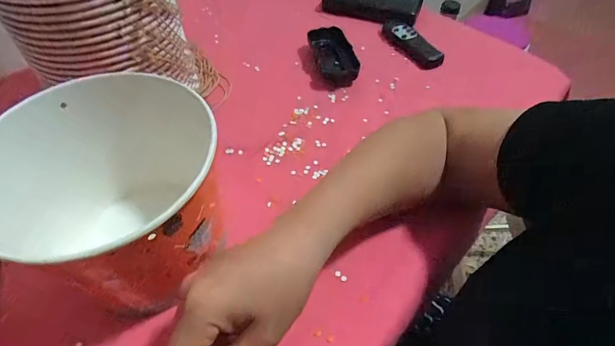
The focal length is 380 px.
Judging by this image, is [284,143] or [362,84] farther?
[362,84]

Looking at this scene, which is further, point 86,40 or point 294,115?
point 294,115

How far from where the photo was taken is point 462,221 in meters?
0.342

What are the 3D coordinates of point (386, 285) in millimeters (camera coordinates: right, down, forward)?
(70, 99, 332)

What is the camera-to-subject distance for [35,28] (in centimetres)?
34.2

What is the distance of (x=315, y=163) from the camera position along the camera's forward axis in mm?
423

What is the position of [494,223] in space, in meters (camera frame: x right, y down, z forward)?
(0.166, 0.045, 0.334)

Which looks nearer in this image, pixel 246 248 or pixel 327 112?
pixel 246 248

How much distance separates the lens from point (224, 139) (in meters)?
0.431

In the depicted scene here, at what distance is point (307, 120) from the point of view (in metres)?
0.465

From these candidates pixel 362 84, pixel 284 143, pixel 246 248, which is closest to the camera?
pixel 246 248

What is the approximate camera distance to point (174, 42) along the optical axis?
1.359ft

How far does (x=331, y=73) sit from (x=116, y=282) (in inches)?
14.43

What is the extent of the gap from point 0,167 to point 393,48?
499mm

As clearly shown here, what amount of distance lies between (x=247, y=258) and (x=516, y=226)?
0.241 m

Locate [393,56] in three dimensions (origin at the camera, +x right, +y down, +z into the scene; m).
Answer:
(0.129, -0.175, 0.569)

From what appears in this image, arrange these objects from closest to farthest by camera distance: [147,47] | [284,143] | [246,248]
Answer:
[246,248]
[147,47]
[284,143]

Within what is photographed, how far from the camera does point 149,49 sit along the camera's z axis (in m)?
0.382

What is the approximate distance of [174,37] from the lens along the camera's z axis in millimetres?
414

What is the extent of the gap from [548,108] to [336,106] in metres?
0.245

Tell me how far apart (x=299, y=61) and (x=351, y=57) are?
0.074m

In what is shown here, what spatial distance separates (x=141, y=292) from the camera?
30.9cm

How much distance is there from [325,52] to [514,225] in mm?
341
